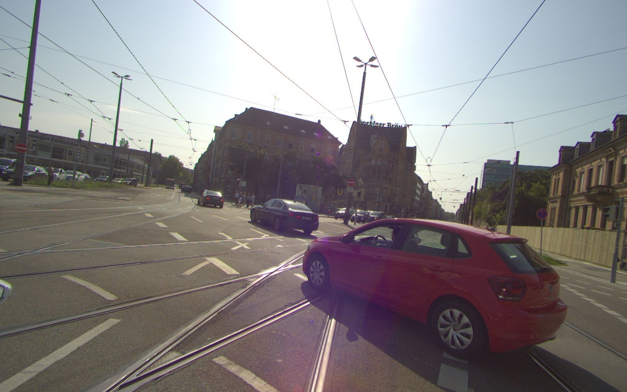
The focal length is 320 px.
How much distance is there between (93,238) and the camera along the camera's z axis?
7632 mm

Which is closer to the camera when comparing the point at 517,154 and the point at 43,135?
the point at 517,154

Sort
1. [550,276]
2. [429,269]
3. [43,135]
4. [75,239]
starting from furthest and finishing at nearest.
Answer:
[43,135] → [75,239] → [429,269] → [550,276]

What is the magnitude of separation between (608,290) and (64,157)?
80.7 metres

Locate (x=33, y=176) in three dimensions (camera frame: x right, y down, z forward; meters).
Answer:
(-22.27, -2.13, 25.49)

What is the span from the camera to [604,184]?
33.2 m

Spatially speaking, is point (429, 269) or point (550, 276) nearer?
point (550, 276)

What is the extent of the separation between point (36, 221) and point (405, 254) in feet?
32.2

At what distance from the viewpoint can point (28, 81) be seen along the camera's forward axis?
69.1 ft

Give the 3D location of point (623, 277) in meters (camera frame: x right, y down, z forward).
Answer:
(14.48, 3.30, 15.11)

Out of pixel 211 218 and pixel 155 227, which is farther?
pixel 211 218

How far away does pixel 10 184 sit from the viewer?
20.9 meters

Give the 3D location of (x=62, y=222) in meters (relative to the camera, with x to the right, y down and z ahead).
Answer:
(-7.32, 0.49, 9.34)

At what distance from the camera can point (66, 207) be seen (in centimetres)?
1337

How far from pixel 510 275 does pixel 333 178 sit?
64387mm

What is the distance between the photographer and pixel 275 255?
8405 millimetres

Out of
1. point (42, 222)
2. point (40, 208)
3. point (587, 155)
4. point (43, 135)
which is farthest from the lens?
point (43, 135)

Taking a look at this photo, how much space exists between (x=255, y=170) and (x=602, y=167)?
4722 centimetres

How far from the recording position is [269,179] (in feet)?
226

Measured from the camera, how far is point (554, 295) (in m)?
3.14

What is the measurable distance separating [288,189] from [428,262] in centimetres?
6699

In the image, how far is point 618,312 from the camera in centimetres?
744

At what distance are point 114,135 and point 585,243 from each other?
50.4 metres
